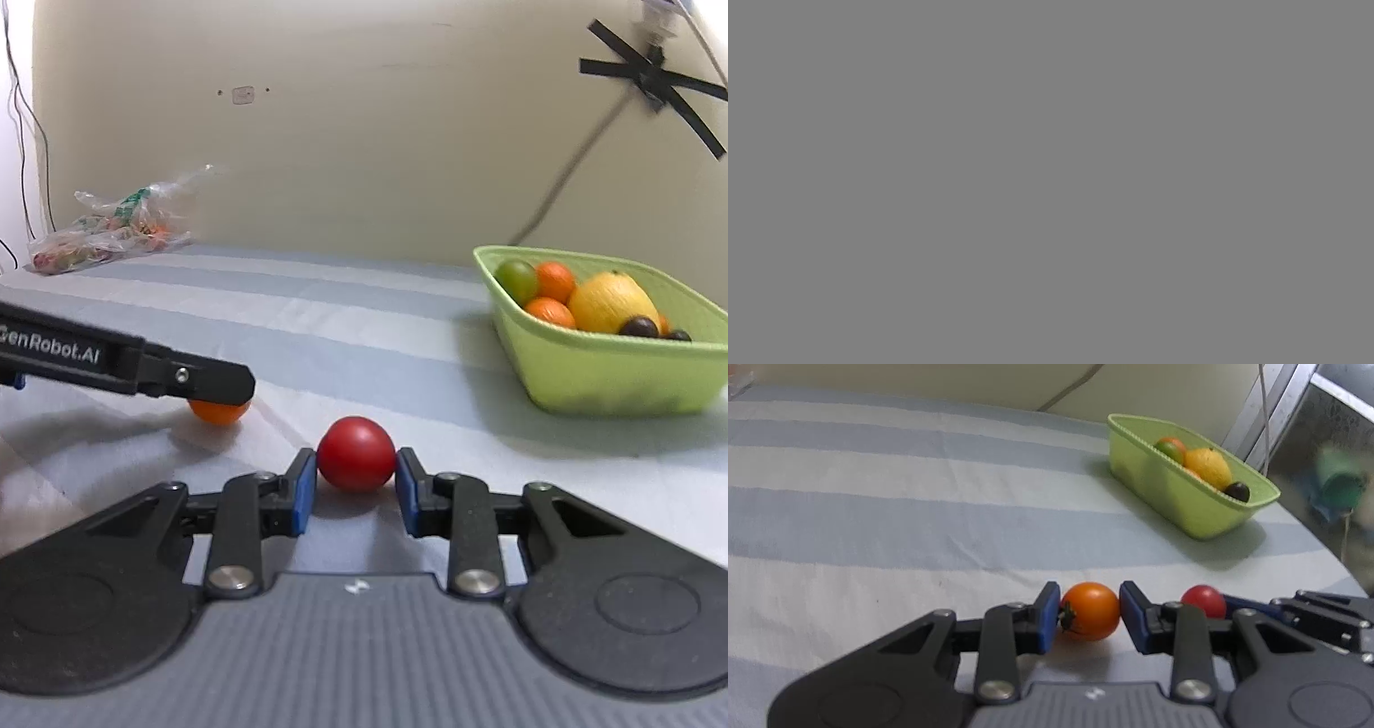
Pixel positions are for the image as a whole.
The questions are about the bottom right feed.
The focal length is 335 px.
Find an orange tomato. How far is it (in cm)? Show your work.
Location: (1091, 611)
Endpoints: (1089, 581), (1089, 642)
Apparent span = 642 − 581 = 61 px
True span ≈ 2.8 cm
Distance = focal length × true span / apparent span = 335 × 2.8 / 61 = 15.4 cm
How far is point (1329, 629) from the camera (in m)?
0.155
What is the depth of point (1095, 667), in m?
0.150
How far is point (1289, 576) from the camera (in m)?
0.300
